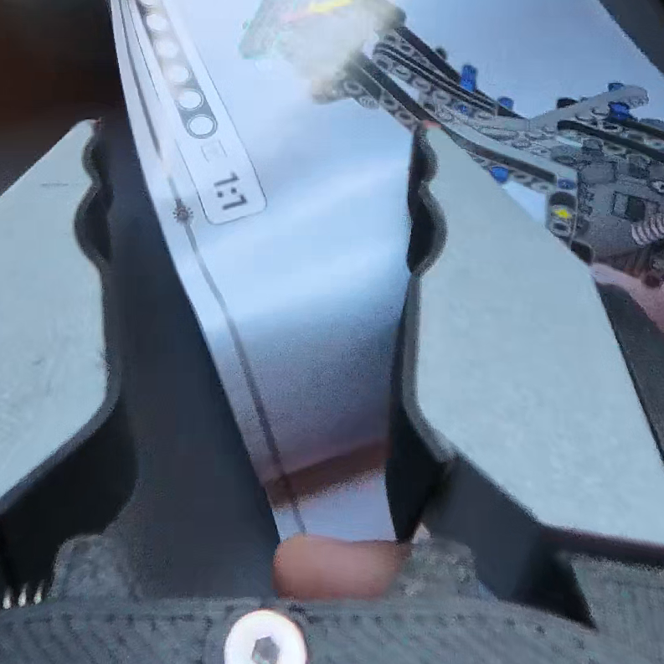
The distance between the camera and the booklet seen at (330, 276) comes out to 143 mm.
In the comparison between the point at (637, 270) and the point at (18, 563), the closer to the camera is the point at (18, 563).
Weighing the point at (162, 514) against the point at (624, 311) for camera distance, the nearer is the point at (624, 311).
The point at (523, 174) appears at a camera distance of 157 mm.
In camera coordinates, the point at (193, 481) has a depth of 158 mm.
From the viewpoint of this photo, the point at (263, 405) is 141 mm away.
Taking depth into account, the point at (193, 481) and the booklet seen at (330, 276) are 56 mm apart.
distance from the point at (18, 563) to the point at (624, 311) is roughly 76 mm
